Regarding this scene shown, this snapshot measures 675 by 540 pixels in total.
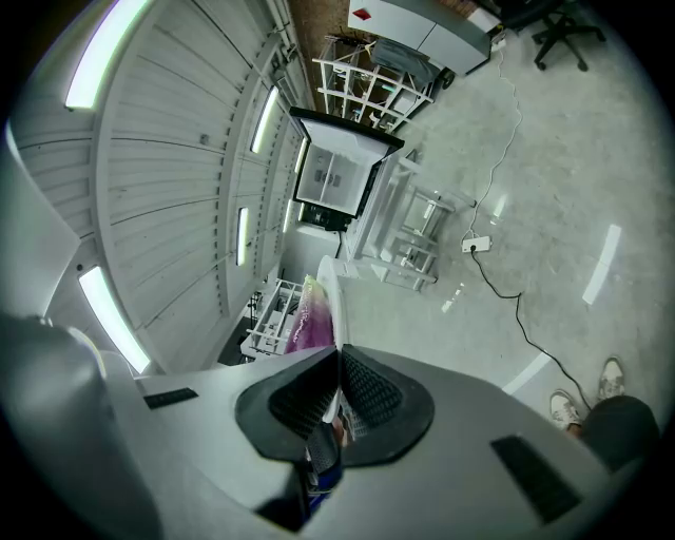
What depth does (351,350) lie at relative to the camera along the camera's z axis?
9.3 cm

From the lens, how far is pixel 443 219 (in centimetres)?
114.3

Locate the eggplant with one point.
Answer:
(312, 315)

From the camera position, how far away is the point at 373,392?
7.0 centimetres

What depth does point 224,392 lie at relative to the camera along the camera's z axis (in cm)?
4.8

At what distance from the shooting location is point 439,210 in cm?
119.8
